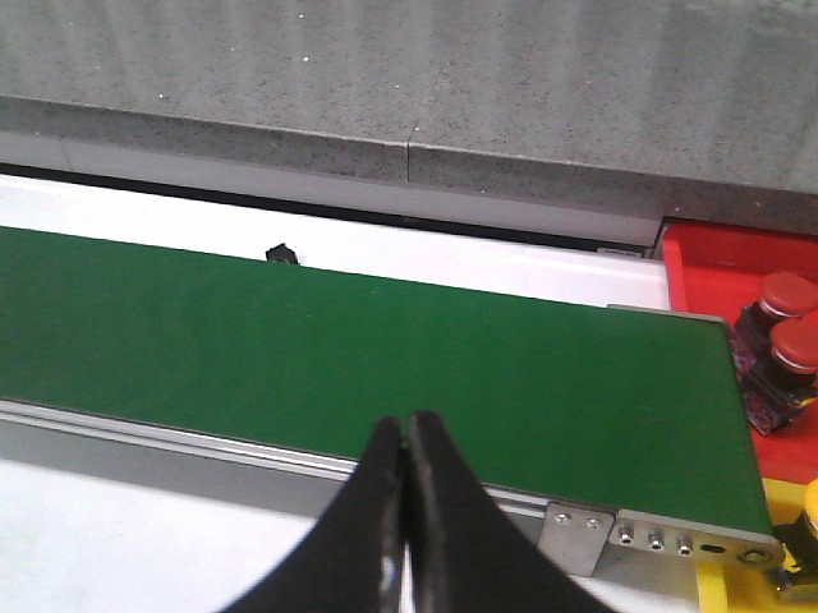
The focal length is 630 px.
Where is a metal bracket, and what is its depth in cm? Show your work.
Position in the image: (575, 530)
Edges: (542, 531), (604, 546)
Size in pixels = √((604 − 542)² + (546 − 531)²) = 64 px
Physical size ≈ 3.2 cm
Depth = focal length × physical size ÷ size in pixels = 630 × 3.2 ÷ 64 = 31.5 cm
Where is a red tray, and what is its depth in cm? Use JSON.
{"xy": [717, 264], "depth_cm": 53.7}
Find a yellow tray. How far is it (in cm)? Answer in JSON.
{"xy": [729, 588], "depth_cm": 34.6}
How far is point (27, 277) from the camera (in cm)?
44.2
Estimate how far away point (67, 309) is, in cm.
41.8
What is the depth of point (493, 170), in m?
0.519
